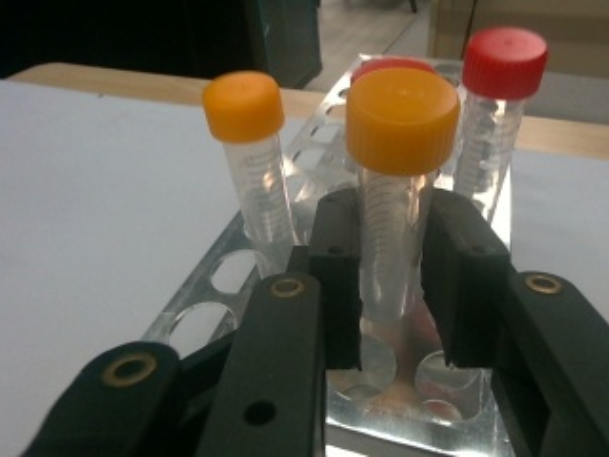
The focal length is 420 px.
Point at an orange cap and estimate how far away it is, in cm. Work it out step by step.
Position in the image: (242, 101)
Endpoints: (207, 114), (279, 99)
Size in the image = √((279 - 207)² + (114 - 99)²) = 74 px
Real size ≈ 1.9 cm
Distance = focal length · real size / size in the image = 420 · 1.9 / 74 = 10.8 cm
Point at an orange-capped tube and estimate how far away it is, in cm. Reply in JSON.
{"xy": [402, 99], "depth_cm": 6.9}
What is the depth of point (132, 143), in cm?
34.3
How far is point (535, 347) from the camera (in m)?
0.062
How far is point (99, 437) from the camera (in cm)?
4.8
